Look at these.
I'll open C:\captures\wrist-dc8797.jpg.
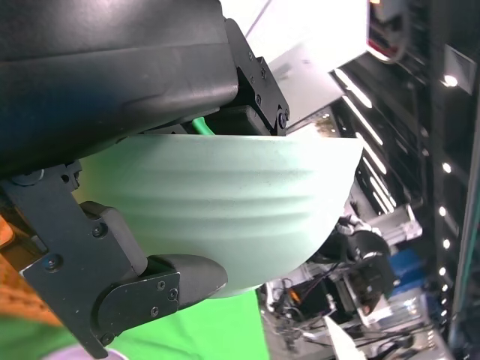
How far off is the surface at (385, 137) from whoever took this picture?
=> Its depth is about 18.1 ft.
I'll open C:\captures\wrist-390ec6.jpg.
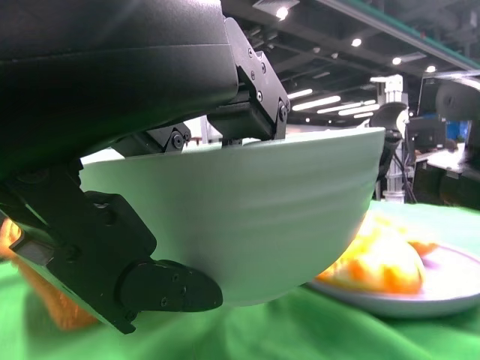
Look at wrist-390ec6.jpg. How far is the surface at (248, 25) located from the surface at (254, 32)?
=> About 0.6 ft, straight-line.
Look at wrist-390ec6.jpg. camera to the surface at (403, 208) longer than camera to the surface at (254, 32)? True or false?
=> false
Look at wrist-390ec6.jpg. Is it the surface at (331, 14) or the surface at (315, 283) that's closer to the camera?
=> That's the surface at (315, 283).
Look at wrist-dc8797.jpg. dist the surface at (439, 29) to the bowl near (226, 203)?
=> Close to 14.8 ft.
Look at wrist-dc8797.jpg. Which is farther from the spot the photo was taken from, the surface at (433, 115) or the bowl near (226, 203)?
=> The surface at (433, 115) is the more distant one.
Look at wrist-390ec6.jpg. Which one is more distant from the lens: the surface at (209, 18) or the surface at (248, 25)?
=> The surface at (248, 25) is farther.
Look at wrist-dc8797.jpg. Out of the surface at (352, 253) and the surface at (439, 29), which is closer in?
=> The nearer one is the surface at (352, 253).
